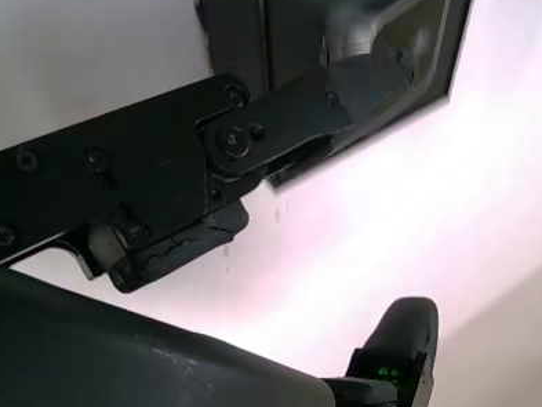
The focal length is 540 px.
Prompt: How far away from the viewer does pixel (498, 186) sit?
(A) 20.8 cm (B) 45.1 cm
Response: (B)

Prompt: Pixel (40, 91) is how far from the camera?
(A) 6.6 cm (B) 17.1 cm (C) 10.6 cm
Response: (B)

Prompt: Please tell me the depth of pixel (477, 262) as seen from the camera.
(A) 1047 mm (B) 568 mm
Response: (B)

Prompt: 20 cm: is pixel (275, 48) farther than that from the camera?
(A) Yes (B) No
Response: (B)

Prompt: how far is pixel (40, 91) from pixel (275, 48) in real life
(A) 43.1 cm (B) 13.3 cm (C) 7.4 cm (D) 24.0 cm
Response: (C)

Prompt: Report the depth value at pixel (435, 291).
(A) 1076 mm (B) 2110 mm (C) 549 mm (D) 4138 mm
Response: (C)

